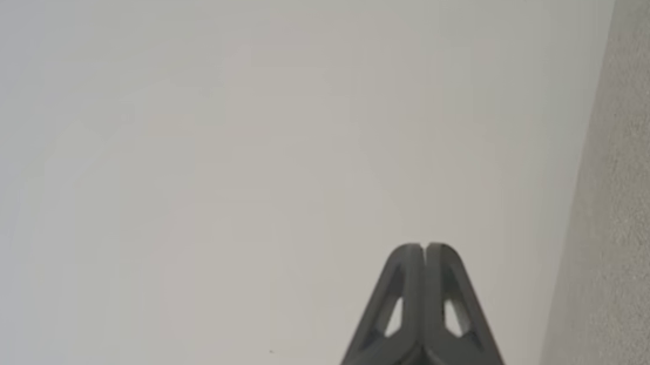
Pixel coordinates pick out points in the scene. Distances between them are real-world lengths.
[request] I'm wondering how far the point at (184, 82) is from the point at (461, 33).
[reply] 291mm
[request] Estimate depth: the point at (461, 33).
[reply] 580mm
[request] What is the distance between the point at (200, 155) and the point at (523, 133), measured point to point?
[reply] 358mm
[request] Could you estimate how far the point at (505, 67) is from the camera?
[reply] 590mm
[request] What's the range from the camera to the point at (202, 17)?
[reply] 597mm
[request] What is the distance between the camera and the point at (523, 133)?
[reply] 621mm
